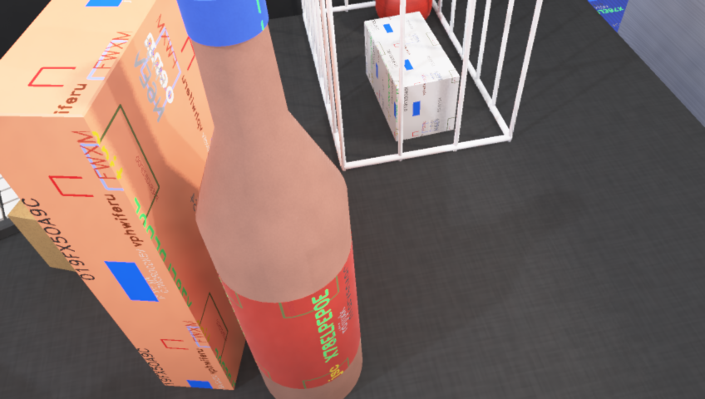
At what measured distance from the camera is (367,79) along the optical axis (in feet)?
2.090

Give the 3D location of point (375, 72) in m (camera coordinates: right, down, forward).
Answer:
(0.025, -0.137, 0.592)

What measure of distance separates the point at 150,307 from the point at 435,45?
381 millimetres

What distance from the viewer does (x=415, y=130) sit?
56.0 centimetres

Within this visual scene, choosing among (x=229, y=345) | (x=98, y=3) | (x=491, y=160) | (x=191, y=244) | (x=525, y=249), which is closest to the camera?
(x=98, y=3)

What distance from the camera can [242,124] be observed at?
21.6cm

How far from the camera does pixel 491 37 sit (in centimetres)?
67.9

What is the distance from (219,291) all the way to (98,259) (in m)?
0.096

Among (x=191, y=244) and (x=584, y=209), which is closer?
(x=191, y=244)

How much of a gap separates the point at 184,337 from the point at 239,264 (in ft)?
0.378

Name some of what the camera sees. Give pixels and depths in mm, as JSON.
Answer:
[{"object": "bottle", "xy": [273, 211], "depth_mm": 239}]

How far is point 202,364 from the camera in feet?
1.218

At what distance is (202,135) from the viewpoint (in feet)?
1.063

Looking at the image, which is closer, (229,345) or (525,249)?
(229,345)

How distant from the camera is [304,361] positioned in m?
0.328

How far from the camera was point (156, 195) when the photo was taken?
0.267 meters

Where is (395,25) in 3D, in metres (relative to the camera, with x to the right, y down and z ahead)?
(0.045, -0.185, 0.583)

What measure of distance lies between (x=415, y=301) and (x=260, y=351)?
154 millimetres
